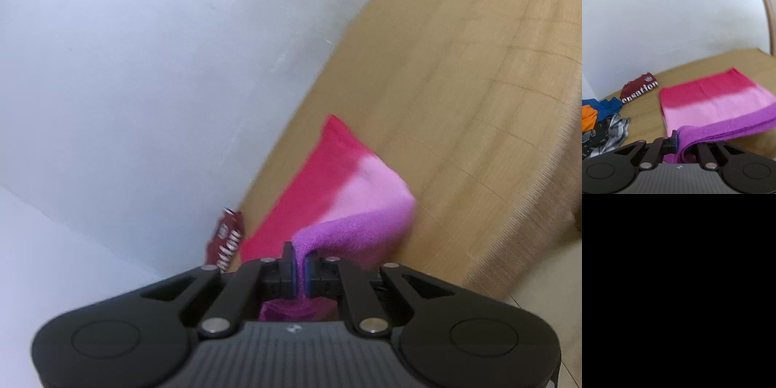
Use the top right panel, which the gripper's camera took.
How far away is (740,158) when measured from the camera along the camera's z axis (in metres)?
0.06

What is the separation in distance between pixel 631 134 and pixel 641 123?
0.07 metres

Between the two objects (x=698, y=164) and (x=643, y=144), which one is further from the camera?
(x=643, y=144)

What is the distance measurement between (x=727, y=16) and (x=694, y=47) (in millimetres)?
463

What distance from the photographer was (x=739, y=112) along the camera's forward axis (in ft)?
1.19

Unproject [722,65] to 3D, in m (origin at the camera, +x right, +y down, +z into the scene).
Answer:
(0.308, -0.230, 0.735)

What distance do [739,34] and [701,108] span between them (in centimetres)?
94.2

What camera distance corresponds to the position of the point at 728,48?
0.93 meters

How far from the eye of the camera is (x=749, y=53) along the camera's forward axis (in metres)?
0.83

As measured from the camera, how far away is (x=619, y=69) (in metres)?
0.85

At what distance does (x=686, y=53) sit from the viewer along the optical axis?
896 mm

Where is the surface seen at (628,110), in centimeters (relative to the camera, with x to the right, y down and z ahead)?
(-29.7, 7.7, 60.4)

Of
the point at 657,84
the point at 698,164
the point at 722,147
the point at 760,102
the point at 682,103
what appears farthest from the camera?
the point at 657,84

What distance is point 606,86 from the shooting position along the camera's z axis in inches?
35.19

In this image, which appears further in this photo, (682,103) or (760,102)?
(682,103)

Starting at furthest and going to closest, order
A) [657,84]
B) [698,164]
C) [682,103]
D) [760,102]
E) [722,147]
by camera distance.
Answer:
[657,84]
[682,103]
[760,102]
[722,147]
[698,164]

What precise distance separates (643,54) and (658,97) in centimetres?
44.2

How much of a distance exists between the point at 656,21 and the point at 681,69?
0.44 meters

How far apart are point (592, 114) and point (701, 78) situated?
25.03 inches

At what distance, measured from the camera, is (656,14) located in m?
0.68

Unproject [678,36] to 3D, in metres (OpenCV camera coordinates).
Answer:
(-0.006, -0.484, 0.810)

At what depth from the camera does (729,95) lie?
45.7cm

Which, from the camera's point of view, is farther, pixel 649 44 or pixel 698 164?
pixel 649 44
